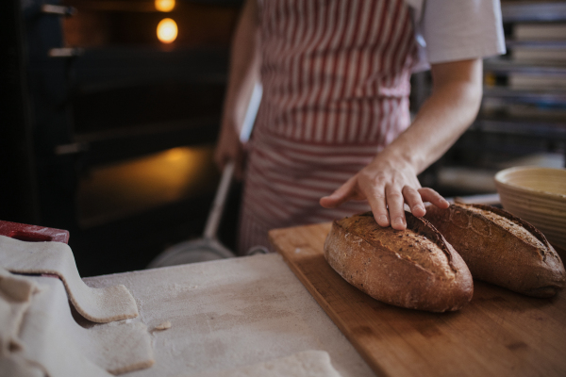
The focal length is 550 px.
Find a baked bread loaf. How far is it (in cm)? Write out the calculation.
Position in the image: (400, 263)
Opposite edges: (328, 237), (472, 289)
Span in pixels = sqrt((472 - 328)**2 + (289 - 237)**2) = 153 px
Real span ~ 21.0 cm
Depth = focal length * real span / span in pixels = 550 * 21.0 / 153 = 75.5 cm
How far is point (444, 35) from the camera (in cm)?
100.8
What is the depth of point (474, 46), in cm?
98.7
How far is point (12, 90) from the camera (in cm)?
105.0
